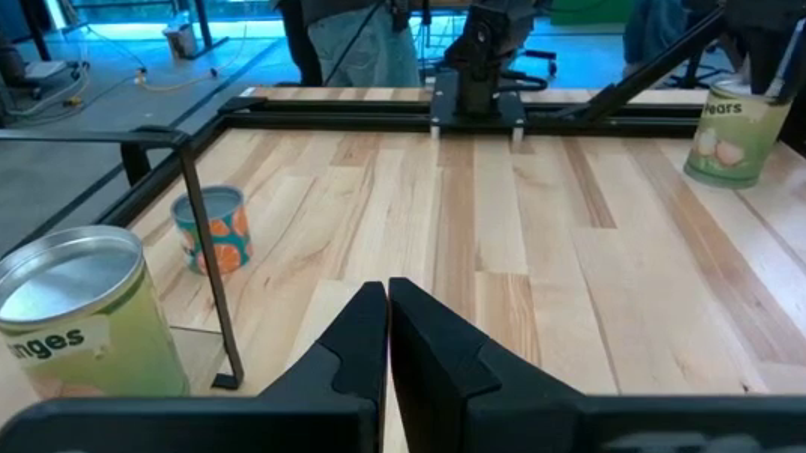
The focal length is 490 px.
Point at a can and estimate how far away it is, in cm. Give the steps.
Pixel: (733, 127)
Edges: (714, 183), (751, 95)
Size in pixels = √((751 - 714)² + (183 - 95)²) = 95 px
Real size ≈ 9.3 cm
Distance = focal length × real size / size in pixels = 490 × 9.3 / 95 = 48.0 cm
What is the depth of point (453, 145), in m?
0.628
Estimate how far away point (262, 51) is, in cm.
453.1
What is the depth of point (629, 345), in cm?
33.6
